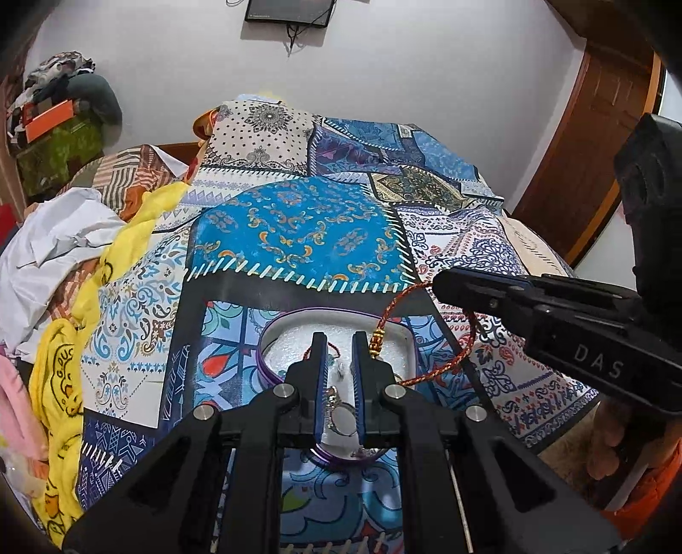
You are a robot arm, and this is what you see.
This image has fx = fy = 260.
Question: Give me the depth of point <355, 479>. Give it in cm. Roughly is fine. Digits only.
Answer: 12

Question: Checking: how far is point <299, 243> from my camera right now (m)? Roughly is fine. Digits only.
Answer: 0.25

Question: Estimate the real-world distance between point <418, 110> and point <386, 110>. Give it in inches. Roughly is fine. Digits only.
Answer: 8

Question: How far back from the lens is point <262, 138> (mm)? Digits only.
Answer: 467

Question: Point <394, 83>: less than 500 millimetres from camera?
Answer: no

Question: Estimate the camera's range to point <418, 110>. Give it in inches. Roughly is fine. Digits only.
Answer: 51

